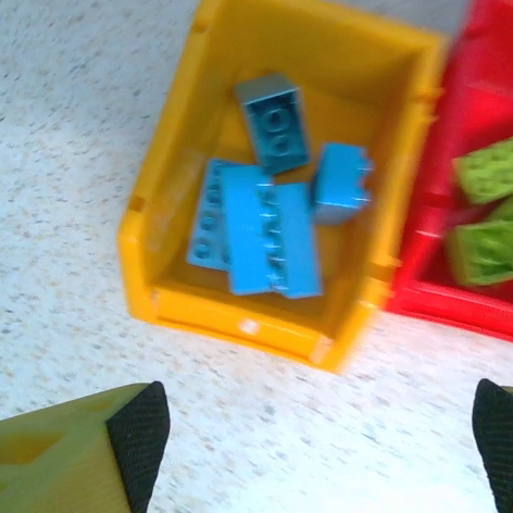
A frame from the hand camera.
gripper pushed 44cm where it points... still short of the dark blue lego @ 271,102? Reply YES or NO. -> NO
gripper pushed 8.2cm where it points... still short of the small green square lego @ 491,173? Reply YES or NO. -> YES
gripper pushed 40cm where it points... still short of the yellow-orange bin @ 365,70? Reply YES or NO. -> NO
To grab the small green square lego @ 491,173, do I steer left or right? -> Right
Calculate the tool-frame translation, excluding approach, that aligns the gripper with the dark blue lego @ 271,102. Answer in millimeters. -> 30mm to the left, 39mm up
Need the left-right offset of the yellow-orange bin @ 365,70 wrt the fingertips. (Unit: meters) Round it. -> 0.02m to the right
